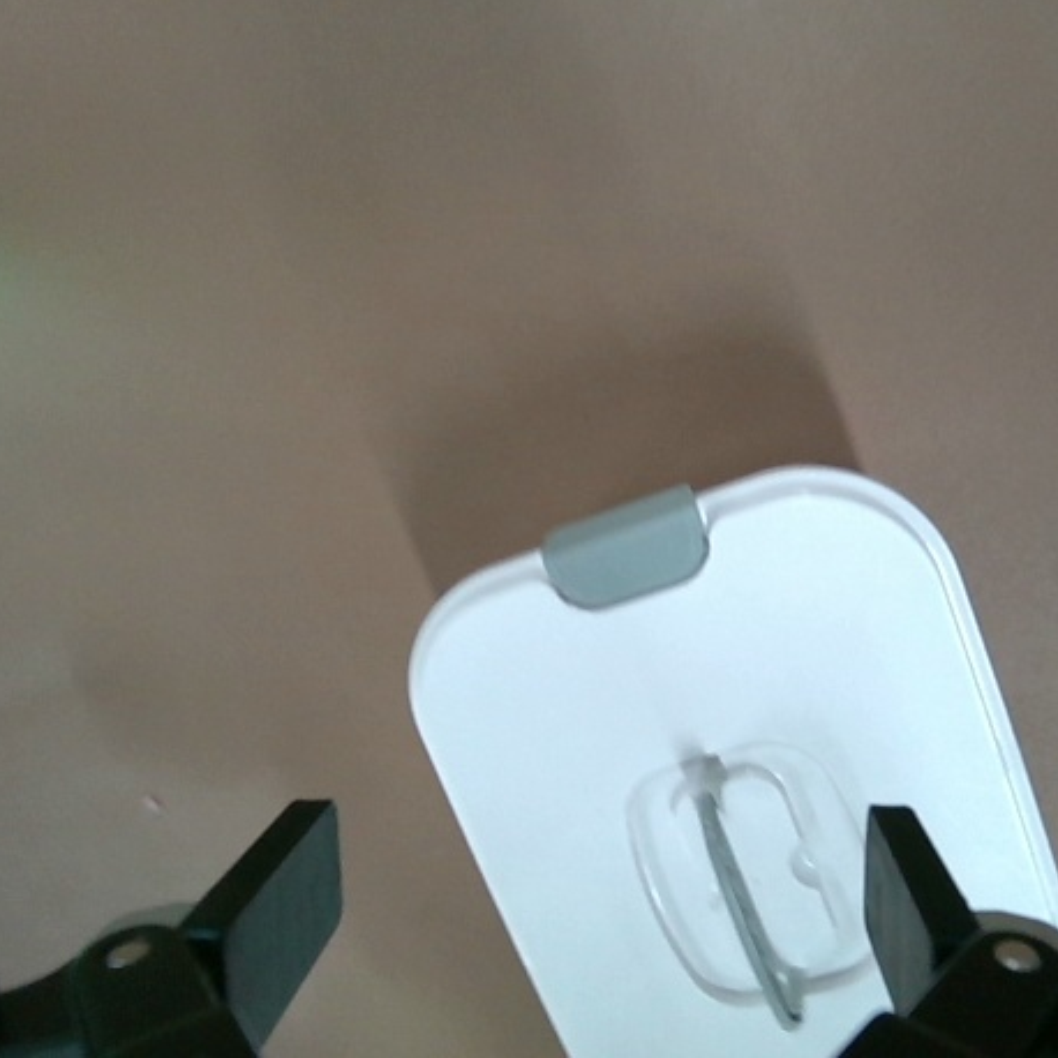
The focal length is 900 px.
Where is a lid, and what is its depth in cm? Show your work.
Pixel: (668, 705)
Opposite edges: (484, 871), (993, 683)
Apparent size = sqrt((993 - 484)^2 + (871 - 683)^2) = 543 px
Actual size ≈ 23.4 cm
Distance = focal length * actual size / apparent size = 900 * 23.4 / 543 = 38.8 cm
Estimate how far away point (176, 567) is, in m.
0.552
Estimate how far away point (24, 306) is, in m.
0.524
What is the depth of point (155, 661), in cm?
56.9
